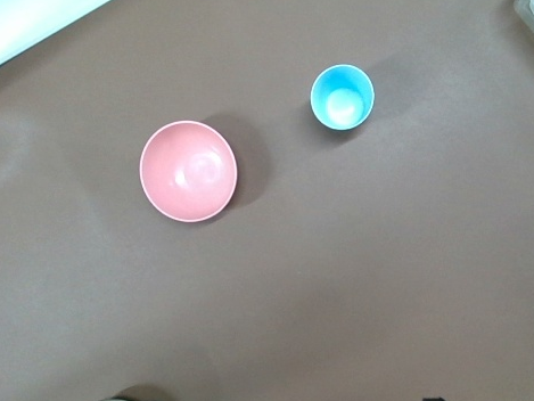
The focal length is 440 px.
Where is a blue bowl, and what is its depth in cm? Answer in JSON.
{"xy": [342, 91], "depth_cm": 60.7}
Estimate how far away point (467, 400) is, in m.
0.658
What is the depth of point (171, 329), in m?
0.687
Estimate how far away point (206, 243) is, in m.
0.662
